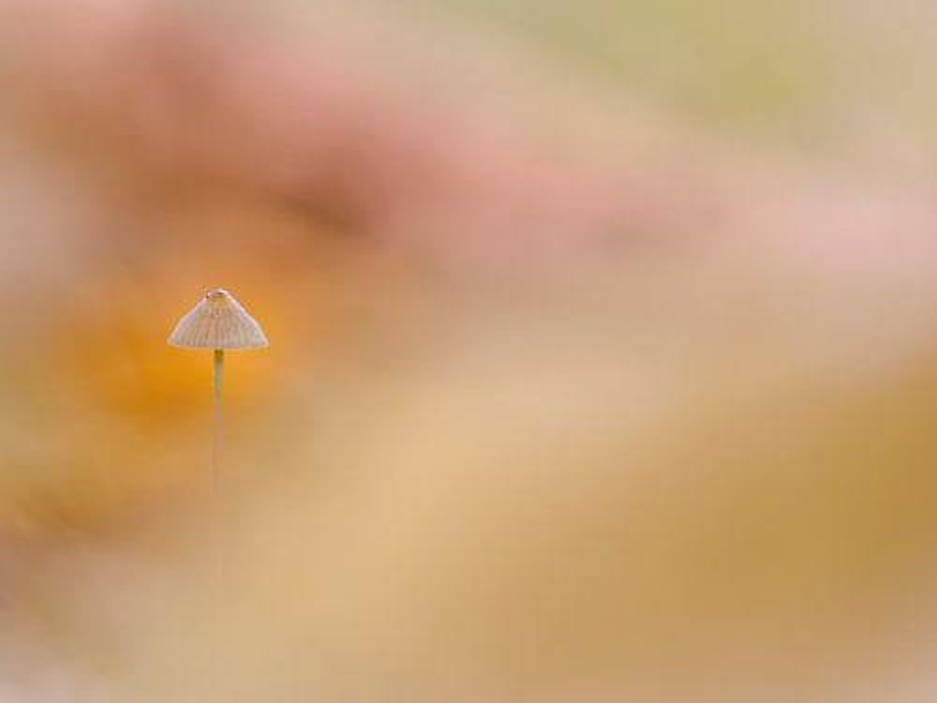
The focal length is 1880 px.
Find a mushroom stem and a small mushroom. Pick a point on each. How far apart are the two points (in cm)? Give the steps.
Mushroom stem: at (216, 458), depth ~ 18.8 cm
Small mushroom: at (218, 334), depth ~ 17.9 cm
Difference in the image plane ~ 1.2 cm
Depth difference = 18.8 - 17.9 = 0.9 cm
Distance = sqrt(difference in the image plane**2 + depth difference**2) = sqrt(1.2**2 + 0.9**2) = 1.5 cm
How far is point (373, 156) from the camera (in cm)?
20.8
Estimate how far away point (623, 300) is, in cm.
20.0
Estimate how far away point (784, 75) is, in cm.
19.9
